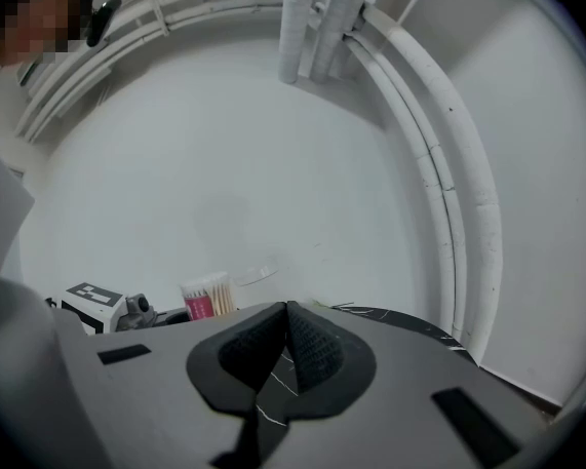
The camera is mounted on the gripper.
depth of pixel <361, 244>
About 0.783m.
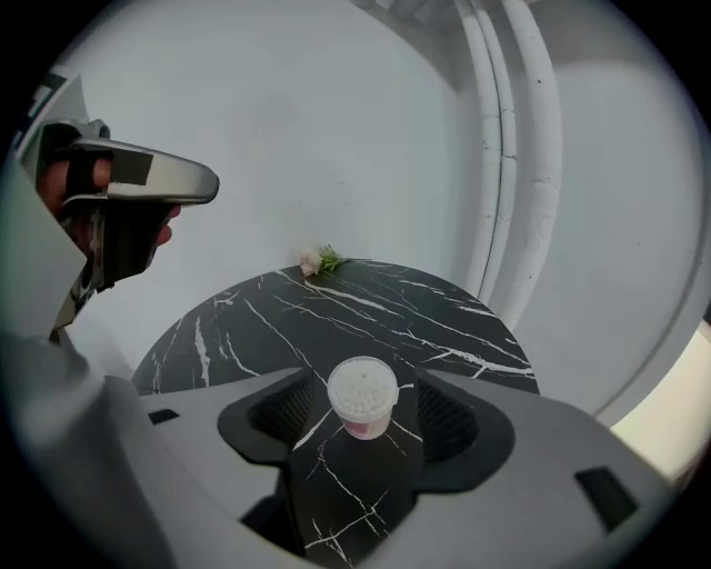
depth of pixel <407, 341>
About 0.292m.
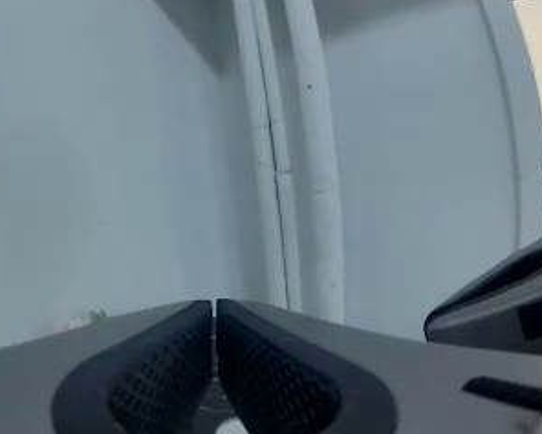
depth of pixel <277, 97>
About 0.867m.
